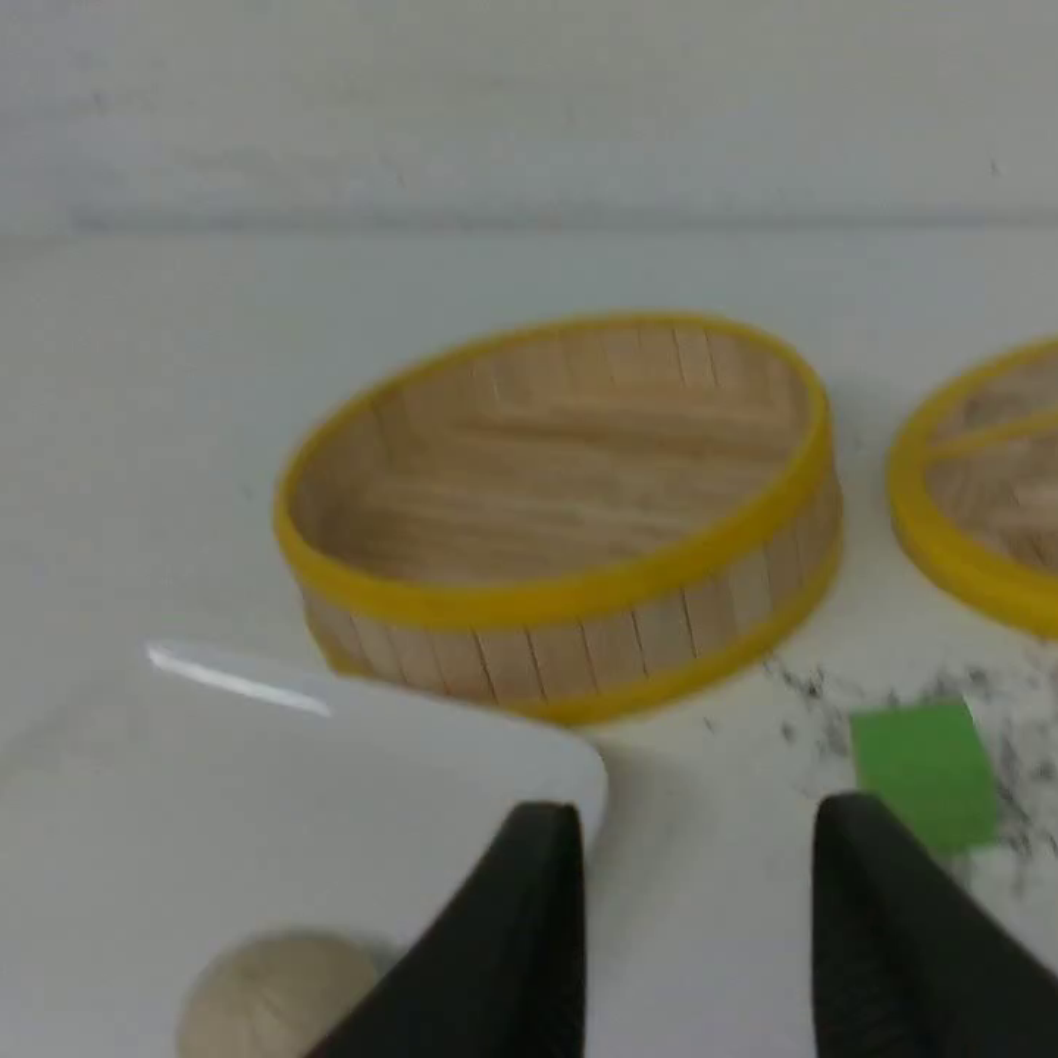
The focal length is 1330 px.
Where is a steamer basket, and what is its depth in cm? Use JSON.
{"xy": [563, 516], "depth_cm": 54.5}
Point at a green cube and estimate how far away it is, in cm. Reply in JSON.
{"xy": [923, 773], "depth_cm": 38.1}
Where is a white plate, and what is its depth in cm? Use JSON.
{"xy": [254, 807], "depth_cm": 46.0}
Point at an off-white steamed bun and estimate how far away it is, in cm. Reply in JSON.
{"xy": [272, 991], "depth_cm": 34.2}
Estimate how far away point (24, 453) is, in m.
0.745
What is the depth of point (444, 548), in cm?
54.1
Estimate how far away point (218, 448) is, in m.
0.709
